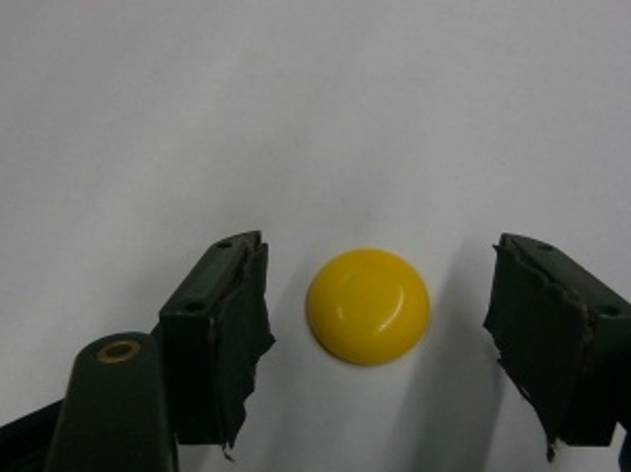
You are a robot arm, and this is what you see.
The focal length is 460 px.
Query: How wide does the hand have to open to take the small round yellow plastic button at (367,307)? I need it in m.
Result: 0.030
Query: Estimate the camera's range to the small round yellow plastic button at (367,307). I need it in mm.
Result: 108
